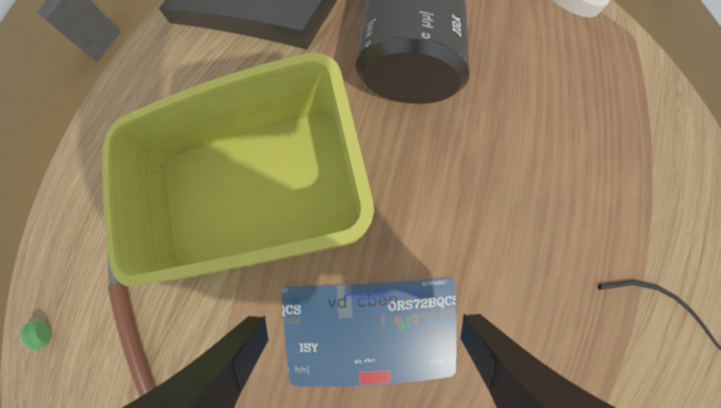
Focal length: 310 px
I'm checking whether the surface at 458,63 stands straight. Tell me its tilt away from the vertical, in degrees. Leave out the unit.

31

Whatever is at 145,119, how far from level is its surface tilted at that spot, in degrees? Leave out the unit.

89

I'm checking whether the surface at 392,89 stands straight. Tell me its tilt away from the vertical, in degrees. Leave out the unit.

0

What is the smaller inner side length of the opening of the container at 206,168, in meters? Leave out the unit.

0.063

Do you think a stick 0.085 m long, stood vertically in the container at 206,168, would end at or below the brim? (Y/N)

N.

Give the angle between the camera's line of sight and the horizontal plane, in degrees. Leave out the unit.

82

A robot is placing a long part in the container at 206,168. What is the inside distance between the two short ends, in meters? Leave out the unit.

0.099

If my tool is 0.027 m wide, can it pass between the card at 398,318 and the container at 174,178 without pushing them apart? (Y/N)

N.

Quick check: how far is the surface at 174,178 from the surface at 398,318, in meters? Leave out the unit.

0.139

